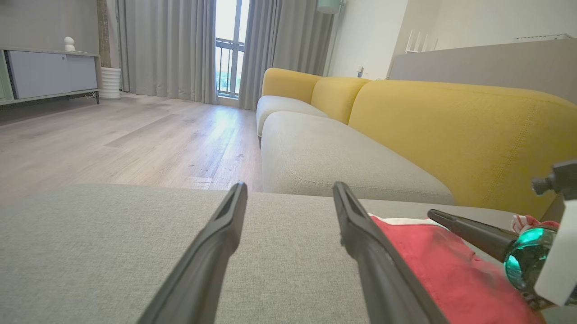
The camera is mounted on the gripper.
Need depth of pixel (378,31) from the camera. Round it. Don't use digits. Six feet
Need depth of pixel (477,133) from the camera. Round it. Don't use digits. Two feet
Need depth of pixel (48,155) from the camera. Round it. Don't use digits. Four feet
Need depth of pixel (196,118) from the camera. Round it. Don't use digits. Eight feet
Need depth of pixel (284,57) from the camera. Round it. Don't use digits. Eleven feet
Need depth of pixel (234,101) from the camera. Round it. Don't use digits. Eleven feet
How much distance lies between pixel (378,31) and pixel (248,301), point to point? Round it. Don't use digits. Eight feet
